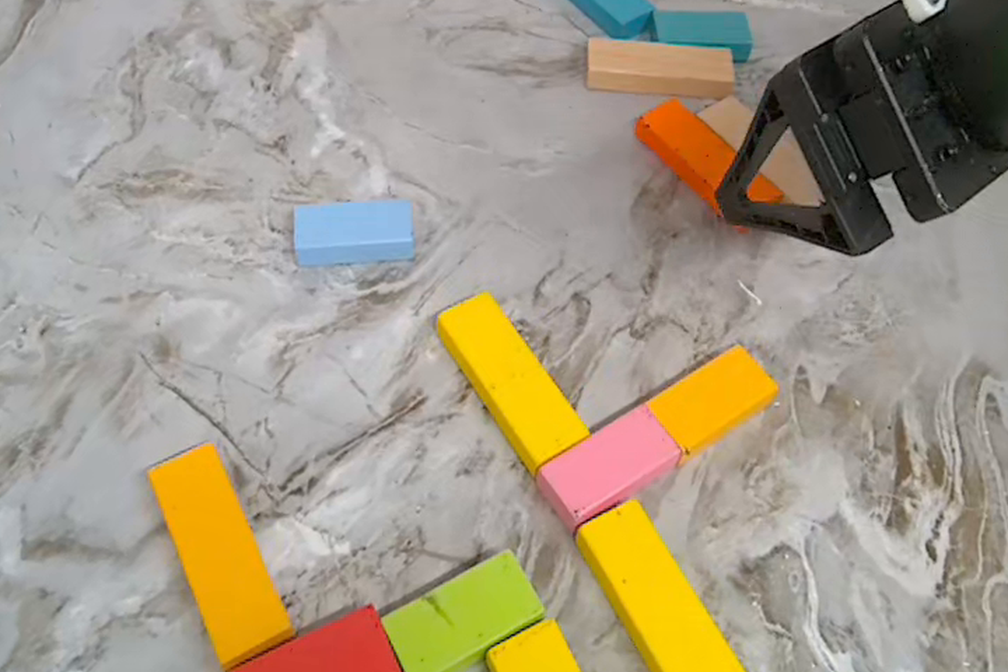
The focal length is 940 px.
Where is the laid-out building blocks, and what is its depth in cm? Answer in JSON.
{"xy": [459, 623], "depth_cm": 37.4}
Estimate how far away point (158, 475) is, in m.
0.401
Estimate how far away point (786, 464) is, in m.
0.438
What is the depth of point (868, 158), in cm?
31.6
